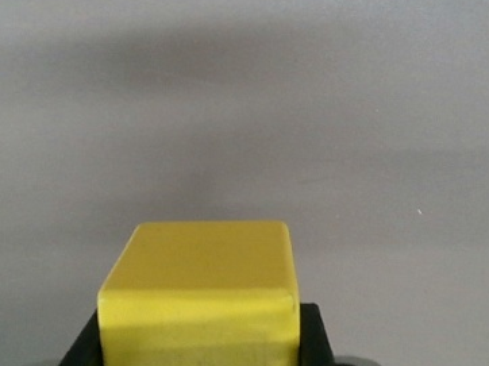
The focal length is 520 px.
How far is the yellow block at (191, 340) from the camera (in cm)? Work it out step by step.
Real size: about 4.8 cm
Opposite edges: (102, 342), (299, 339)
Size in the image = sqrt((299 - 102)^2 + (342 - 339)^2) = 197 px
Depth = focal length * real size / size in the image = 520 * 4.8 / 197 = 12.7 cm
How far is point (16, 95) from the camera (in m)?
0.271
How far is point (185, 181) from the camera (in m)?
0.276
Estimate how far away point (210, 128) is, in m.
0.267
